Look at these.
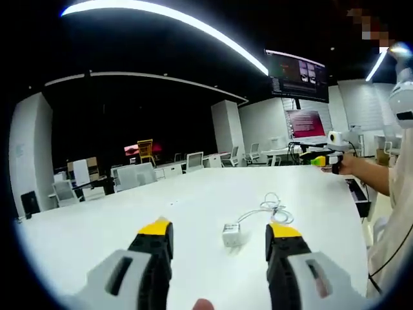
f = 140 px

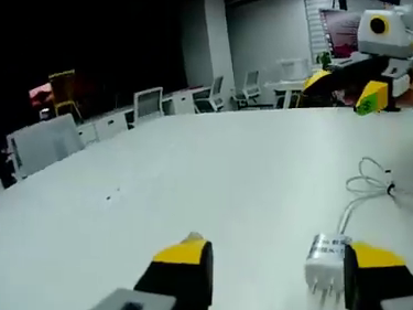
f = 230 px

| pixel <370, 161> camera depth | 1.1 feet |
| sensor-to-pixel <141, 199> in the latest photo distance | 1.3 feet |
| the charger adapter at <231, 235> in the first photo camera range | 0.7 feet |
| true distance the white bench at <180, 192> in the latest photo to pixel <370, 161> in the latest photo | 1.1 feet |
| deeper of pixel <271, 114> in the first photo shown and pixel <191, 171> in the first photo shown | pixel <271, 114> in the first photo shown |
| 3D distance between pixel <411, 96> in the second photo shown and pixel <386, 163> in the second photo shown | 0.4 feet |
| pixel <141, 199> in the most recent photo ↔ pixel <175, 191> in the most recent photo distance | 0.2 feet |
